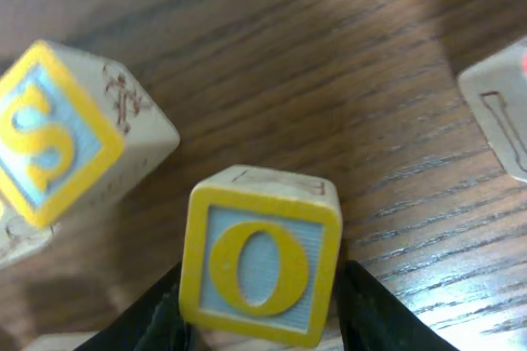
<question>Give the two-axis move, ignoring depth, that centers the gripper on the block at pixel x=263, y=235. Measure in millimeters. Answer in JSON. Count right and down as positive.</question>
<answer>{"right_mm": 1, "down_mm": -29}</answer>
